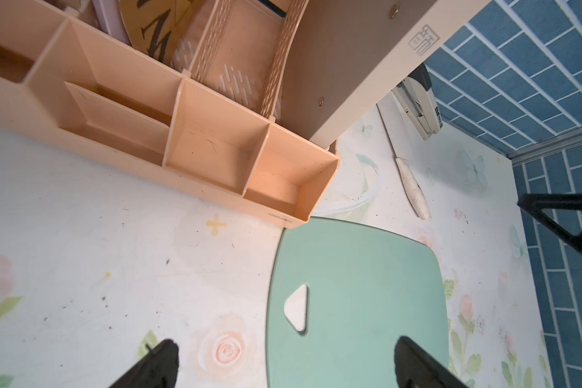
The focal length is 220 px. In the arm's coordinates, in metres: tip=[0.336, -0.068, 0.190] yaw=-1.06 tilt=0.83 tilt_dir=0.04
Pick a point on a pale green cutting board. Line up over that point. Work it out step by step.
Pale green cutting board: at (369, 273)
Going straight down, the gripper lands at: (215, 294)
Gap right in the image ≈ 0.235 m
Gap up in the image ≈ 0.020 m
Image right, in the arm's axes = (cos(yaw), sin(yaw)) = (cos(-1.06), sin(-1.06)) = (0.489, -0.872)
Image up, in the arm's axes = (-sin(yaw), cos(yaw)) = (0.872, 0.489)
Move = gap right · image right + gap up · image up = 0.235 · (0.489, -0.872) + 0.020 · (0.872, 0.489) = (0.132, -0.195) m
Target = tip + move = (0.336, -0.068) + (0.132, -0.195) = (0.468, -0.263) m
Distance to move = √(0.132² + (-0.195)²) = 0.235 m
Lined up before the move (within 0.02 m)? 0.235 ≥ 0.02, so no
